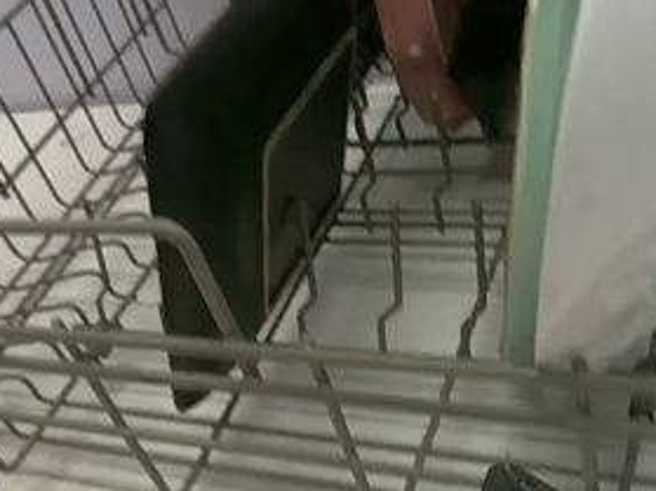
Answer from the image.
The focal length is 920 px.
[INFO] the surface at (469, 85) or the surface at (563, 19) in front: The surface at (563, 19).
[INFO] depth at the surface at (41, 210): 75.0 cm.
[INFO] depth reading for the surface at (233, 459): 47.9 cm.
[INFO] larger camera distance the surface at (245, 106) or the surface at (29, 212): The surface at (29, 212).
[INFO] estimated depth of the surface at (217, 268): 38.2 cm.
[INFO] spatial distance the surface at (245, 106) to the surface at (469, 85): 18.4 cm.
